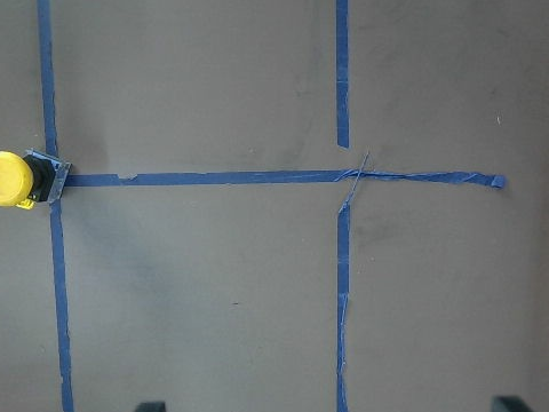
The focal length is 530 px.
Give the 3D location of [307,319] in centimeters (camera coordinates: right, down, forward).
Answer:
(2.8, 9.8, 45.5)

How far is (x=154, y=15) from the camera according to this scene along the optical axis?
1.419 ft

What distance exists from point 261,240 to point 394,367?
161 mm

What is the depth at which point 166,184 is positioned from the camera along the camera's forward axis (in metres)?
0.447

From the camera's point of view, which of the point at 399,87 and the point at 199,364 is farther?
the point at 199,364

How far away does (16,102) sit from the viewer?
0.443m

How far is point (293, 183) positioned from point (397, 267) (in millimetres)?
113

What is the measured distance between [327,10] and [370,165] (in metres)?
0.128

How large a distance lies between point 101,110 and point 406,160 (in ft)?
0.837

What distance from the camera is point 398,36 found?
0.429 metres

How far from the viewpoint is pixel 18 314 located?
46.2 cm

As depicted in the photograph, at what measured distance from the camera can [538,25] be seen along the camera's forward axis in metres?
0.425

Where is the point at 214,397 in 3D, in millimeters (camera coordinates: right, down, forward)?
(-53, 169, 465)

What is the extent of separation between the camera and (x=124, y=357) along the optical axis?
46.3 centimetres

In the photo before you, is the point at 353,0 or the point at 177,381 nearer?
the point at 353,0

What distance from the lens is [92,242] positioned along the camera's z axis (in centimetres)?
45.4

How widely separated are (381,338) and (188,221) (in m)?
0.194

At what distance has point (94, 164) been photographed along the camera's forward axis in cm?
44.7

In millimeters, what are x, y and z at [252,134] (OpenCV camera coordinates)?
(-18, -59, 440)

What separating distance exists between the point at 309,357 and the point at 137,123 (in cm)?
24.7

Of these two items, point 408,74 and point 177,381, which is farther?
point 177,381
